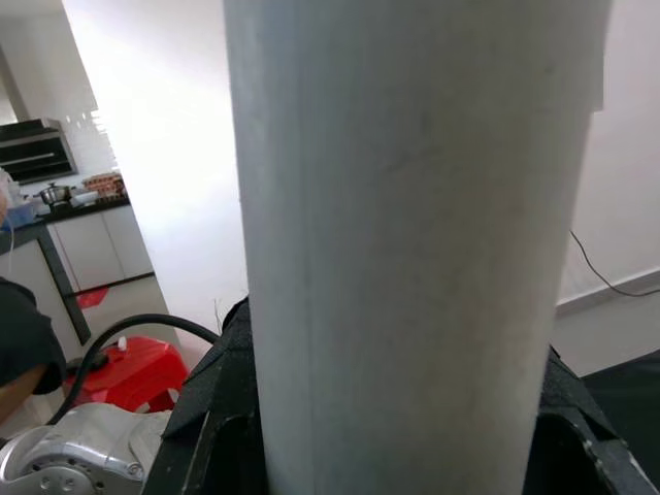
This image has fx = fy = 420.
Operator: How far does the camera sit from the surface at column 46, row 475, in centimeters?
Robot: 22.4 cm.
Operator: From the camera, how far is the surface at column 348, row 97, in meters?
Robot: 0.047 m.
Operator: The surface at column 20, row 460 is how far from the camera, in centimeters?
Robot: 22.6 cm.
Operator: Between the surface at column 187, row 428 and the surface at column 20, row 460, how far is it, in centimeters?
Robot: 23.8 cm.
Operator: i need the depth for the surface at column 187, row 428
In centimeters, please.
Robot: 6.2 cm.
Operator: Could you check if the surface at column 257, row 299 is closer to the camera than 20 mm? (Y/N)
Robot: N.
